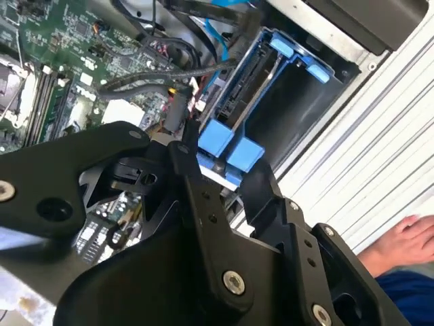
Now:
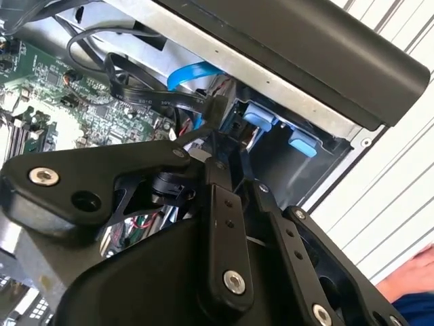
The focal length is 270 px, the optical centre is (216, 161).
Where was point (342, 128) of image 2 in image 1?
[353, 52]
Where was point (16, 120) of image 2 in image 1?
[45, 67]
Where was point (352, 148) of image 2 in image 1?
[360, 71]
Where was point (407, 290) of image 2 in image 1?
[396, 262]
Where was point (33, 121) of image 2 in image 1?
[60, 70]
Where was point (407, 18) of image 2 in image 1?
out of view
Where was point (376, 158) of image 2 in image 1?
[375, 121]
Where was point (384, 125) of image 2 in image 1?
[387, 51]
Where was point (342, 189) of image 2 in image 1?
[342, 151]
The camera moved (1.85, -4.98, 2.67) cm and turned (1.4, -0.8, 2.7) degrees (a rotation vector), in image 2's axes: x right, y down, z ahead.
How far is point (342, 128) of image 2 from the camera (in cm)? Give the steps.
In image 1: (353, 52)
Lens distortion: small
With the camera's turn undone = (353, 52) rotated by (-1.4, 0.8, -2.7) degrees = (351, 52)
Parallax in y = 52 − 128 = -76 px
Pixels from centre = 52 − 161 = -109 px
Depth = (focal length × move down − pixels from centre × move ahead) ÷ parallax = (270 × (-4.98) − (-109) × 2.67) ÷ (-76) = (-1344.6 − (-291.03)) ÷ (-76) = -1053.57 ÷ (-76) = 13.9 cm
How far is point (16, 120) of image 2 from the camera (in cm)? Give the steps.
In image 1: (45, 67)
Lens distortion: small
With the camera's turn undone = (45, 67) rotated by (-1.4, 0.8, -2.7) degrees = (48, 83)
Parallax in y = 83 − 120 = -37 px
Pixels from centre = 83 − 161 = -78 px
Depth = (focal length × move down − pixels from centre × move ahead) ÷ parallax = (270 × (-4.98) − (-78) × 2.67) ÷ (-37) = (-1344.6 − (-208.26)) ÷ (-37) = -1136.34 ÷ (-37) = 30.7 cm
